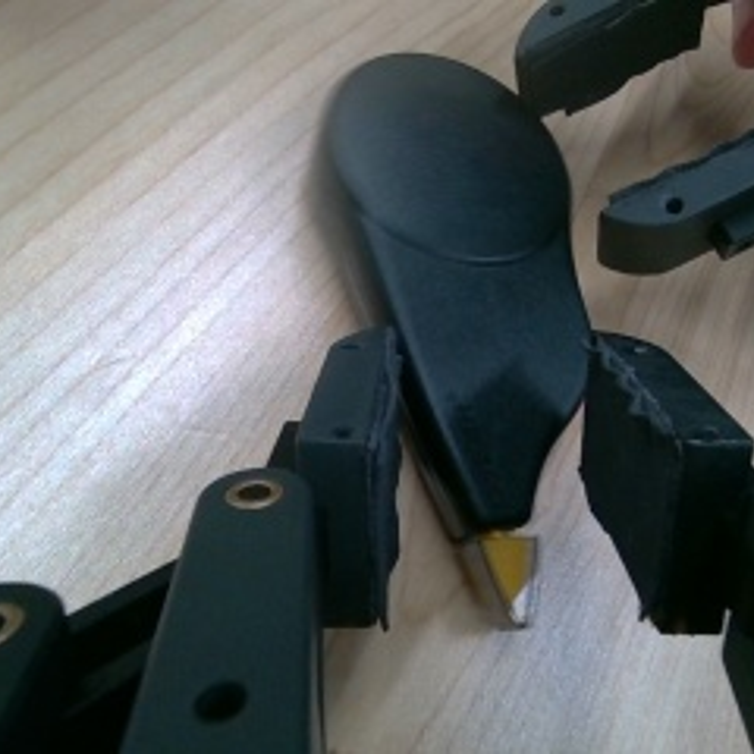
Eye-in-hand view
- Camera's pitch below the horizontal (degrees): 59
